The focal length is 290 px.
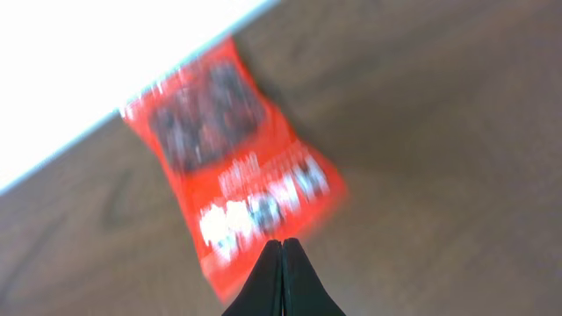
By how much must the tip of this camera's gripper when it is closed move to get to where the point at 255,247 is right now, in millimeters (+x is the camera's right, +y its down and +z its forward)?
(-15, 23, 87)

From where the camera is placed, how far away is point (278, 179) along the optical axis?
0.181m

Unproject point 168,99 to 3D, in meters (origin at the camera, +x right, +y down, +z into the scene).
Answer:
(-0.081, -0.042, 0.208)

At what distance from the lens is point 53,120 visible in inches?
10.41

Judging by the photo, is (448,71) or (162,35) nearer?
(448,71)

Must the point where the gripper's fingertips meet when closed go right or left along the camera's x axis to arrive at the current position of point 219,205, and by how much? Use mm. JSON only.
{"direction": "left", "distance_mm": 38}

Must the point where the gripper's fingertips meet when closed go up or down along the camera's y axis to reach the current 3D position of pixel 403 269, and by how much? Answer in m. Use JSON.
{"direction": "down", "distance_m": 0.033}

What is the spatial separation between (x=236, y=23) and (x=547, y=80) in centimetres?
22.5

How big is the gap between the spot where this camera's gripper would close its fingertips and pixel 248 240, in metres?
0.091

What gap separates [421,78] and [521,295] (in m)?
0.139

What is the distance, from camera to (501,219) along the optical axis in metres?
0.163

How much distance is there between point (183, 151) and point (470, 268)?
189mm

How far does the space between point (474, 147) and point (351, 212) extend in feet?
0.280

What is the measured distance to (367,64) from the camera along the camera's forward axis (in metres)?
0.206

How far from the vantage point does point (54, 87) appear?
0.784ft

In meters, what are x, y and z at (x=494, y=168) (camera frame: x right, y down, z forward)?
(0.130, 0.007, 0.169)

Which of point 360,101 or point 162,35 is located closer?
point 360,101

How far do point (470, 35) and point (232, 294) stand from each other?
0.774ft

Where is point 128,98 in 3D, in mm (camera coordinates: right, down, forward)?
(-140, -54, 265)

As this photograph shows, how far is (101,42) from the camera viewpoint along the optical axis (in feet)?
0.736

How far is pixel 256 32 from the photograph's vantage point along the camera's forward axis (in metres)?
0.239

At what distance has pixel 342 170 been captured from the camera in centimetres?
19.4

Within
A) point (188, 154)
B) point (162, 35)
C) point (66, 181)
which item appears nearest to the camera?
point (188, 154)

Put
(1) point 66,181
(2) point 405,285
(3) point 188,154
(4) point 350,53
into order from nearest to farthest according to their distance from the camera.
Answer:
(2) point 405,285 → (3) point 188,154 → (4) point 350,53 → (1) point 66,181

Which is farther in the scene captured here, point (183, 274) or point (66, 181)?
point (66, 181)

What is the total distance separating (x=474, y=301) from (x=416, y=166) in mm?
81

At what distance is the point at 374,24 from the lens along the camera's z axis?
0.211 m
